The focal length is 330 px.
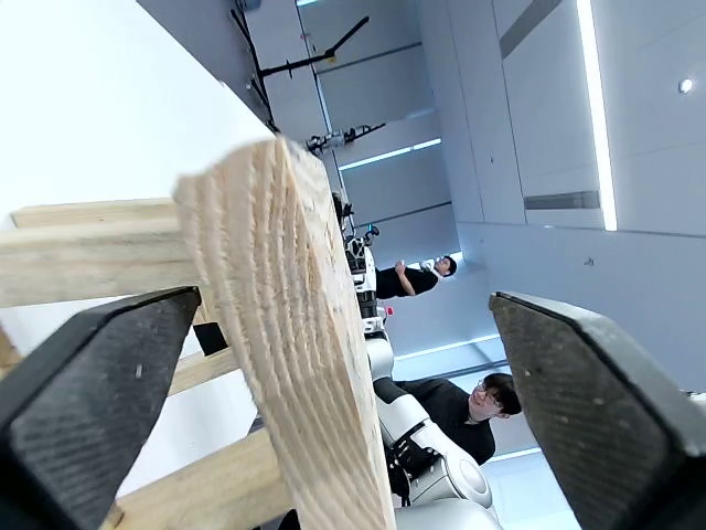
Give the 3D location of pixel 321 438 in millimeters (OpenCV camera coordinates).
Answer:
(-8, 40, 86)

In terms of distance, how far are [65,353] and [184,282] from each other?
55mm

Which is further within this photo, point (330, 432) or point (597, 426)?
point (330, 432)

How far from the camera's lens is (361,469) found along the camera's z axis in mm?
95

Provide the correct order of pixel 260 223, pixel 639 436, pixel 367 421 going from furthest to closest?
pixel 367 421 > pixel 260 223 > pixel 639 436

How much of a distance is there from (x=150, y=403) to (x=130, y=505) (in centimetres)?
16.0

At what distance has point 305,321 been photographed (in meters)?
0.08

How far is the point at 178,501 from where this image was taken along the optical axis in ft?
0.59

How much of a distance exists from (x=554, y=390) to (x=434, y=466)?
14.68 inches

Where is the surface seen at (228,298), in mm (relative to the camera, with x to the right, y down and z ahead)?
(-28, 3, 73)

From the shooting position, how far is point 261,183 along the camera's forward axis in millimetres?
71

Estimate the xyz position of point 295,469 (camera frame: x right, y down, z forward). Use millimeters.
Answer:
(-15, 48, 87)

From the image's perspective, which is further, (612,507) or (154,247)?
(154,247)

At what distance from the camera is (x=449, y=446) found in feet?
1.33

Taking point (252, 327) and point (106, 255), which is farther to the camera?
point (106, 255)

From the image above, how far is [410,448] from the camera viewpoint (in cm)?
40.5

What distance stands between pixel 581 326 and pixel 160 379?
0.09 metres

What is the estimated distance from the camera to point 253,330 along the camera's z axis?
0.247 feet

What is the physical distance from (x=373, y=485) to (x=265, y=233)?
0.08m

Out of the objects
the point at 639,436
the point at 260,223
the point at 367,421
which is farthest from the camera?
the point at 367,421

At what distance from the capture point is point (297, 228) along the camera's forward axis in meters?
0.07

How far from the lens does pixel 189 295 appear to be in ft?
0.32

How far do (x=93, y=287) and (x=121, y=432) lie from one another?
0.07 m
